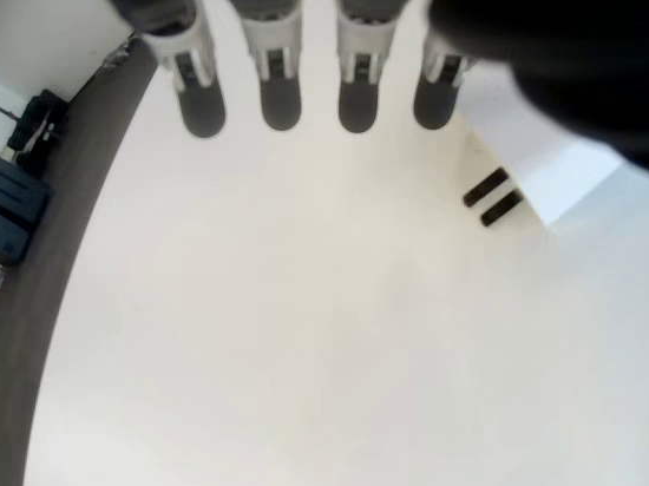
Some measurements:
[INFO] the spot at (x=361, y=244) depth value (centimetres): 19.6
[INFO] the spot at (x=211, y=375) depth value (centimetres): 22.5
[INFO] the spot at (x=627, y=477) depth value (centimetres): 9.3
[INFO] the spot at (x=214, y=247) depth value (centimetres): 27.4
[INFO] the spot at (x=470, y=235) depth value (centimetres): 16.3
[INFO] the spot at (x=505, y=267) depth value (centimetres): 14.8
